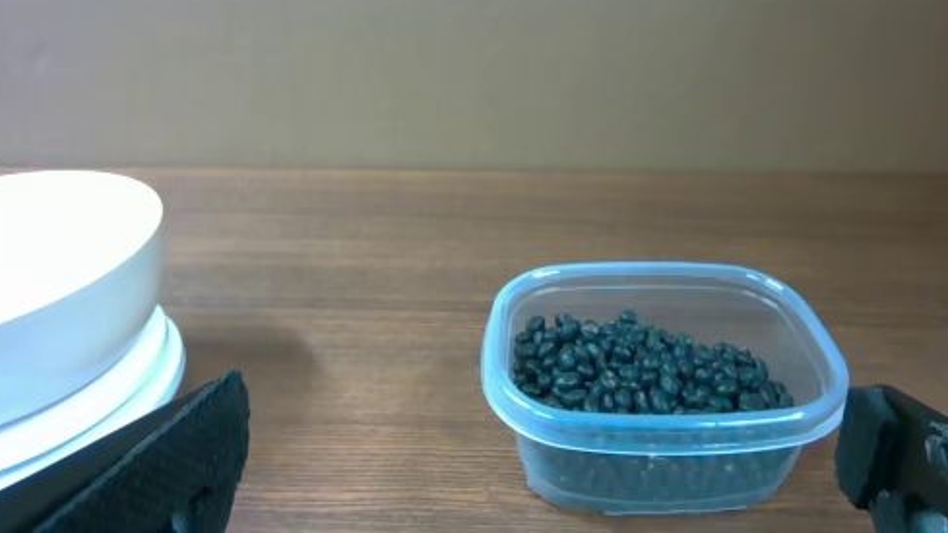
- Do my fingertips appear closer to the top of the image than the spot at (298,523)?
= yes
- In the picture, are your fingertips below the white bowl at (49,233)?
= yes
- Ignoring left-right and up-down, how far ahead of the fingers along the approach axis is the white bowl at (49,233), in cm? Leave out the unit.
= 24.4
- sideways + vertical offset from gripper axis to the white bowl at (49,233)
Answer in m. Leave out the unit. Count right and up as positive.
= (-0.296, -0.106)
